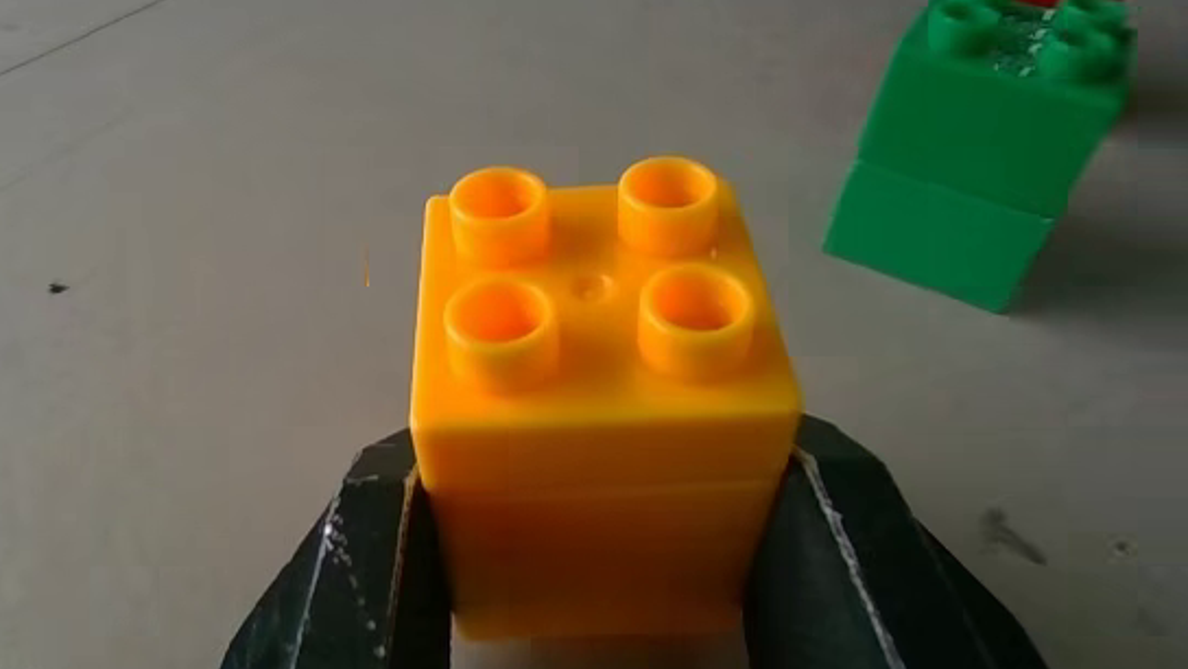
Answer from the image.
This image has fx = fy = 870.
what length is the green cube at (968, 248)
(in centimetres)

3.1 centimetres.

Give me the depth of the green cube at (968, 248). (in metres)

0.142 metres.

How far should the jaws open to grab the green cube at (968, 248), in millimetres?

17 millimetres.

